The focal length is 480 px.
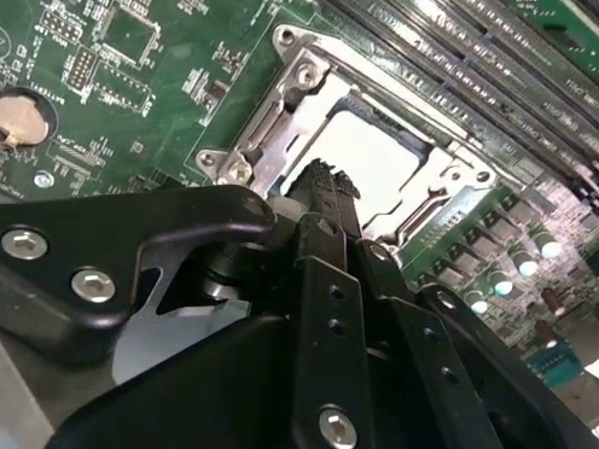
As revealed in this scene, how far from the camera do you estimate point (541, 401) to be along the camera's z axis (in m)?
0.09

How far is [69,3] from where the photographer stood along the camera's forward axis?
156mm

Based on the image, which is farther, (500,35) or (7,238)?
(500,35)

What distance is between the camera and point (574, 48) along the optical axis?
14.8 cm

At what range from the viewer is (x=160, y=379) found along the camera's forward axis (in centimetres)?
6.5

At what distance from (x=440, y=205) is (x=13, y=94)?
166mm

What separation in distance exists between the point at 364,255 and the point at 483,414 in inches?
2.09

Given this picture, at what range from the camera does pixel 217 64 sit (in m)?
0.17

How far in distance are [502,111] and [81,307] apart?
0.529ft

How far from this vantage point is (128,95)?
0.17 metres

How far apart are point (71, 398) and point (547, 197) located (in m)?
0.19

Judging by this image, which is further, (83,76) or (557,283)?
(557,283)

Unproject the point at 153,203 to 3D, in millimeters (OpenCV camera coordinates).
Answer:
(-29, -4, 93)

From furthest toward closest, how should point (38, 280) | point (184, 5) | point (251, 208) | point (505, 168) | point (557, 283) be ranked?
point (557, 283), point (505, 168), point (184, 5), point (251, 208), point (38, 280)

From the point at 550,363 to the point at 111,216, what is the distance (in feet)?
0.79

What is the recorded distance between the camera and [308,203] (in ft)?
0.46

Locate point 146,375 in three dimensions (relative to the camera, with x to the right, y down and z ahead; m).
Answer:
(-0.021, 0.021, 0.066)

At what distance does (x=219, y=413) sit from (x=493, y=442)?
0.137ft

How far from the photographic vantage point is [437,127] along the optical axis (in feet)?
0.59

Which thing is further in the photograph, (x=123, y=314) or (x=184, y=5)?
(x=184, y=5)

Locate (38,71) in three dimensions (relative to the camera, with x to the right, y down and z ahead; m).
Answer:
(-0.094, -0.055, 0.169)

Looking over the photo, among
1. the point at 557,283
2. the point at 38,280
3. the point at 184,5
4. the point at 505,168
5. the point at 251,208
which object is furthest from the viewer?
the point at 557,283

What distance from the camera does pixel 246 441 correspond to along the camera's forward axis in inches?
2.47
